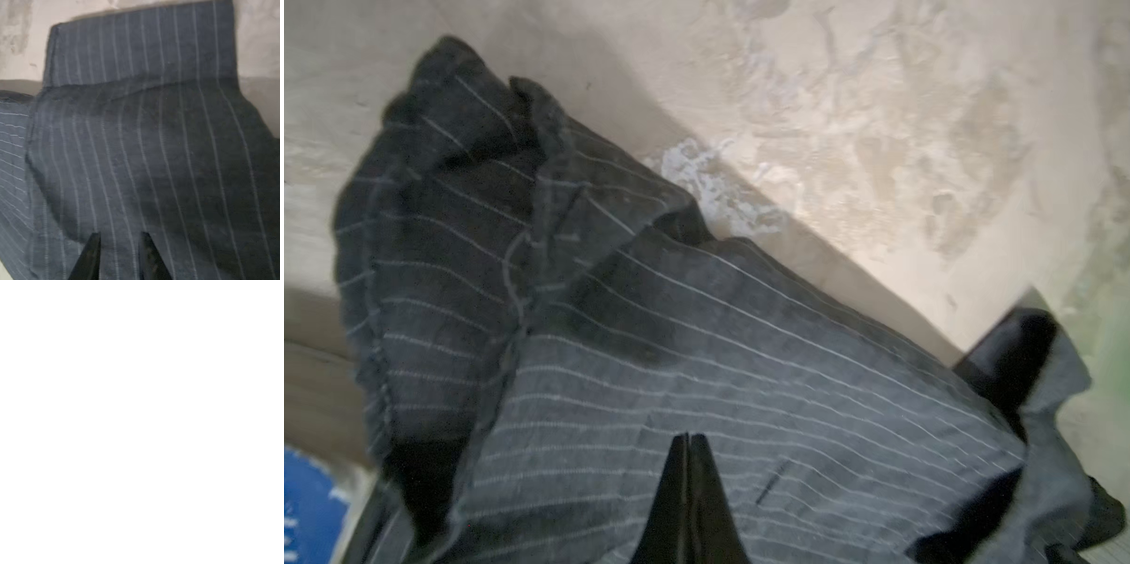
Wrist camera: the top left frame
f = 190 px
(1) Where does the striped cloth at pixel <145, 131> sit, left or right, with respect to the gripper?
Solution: right
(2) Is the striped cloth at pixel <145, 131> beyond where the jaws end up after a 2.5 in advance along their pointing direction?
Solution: No
